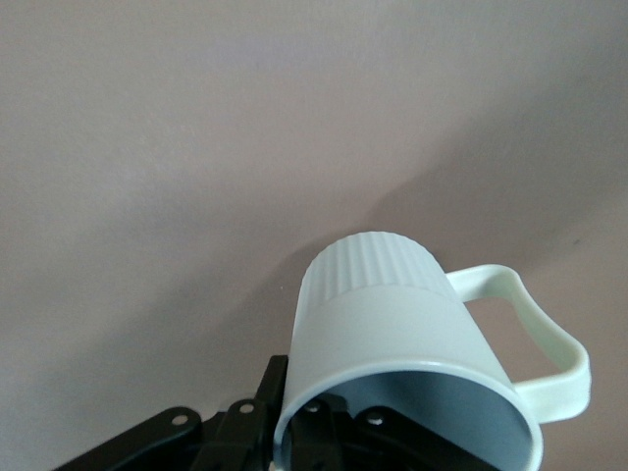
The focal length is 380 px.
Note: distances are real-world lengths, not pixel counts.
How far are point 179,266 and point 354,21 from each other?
0.608 ft

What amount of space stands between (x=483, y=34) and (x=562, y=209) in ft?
0.40

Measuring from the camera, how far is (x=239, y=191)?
0.24 metres

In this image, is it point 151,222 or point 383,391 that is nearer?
point 383,391

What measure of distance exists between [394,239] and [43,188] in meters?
0.22

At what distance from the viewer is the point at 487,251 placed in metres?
0.25

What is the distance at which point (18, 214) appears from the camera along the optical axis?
0.806 ft

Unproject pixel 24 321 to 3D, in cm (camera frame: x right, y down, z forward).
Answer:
(-21.2, 6.1, 27.3)

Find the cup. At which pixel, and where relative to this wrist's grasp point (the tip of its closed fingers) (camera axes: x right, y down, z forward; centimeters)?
[393, 314], offset (3.8, -3.3, -3.2)

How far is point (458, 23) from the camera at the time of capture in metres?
0.21

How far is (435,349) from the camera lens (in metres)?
0.12

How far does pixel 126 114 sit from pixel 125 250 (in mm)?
88

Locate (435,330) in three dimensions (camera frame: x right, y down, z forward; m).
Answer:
(0.040, 0.031, 0.126)

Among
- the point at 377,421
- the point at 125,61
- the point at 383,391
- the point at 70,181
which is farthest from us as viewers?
the point at 70,181

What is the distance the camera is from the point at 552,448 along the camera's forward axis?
31.2 centimetres

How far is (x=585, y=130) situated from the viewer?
225 mm

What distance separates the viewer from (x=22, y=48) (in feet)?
0.70

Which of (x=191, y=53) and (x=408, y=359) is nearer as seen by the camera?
(x=408, y=359)
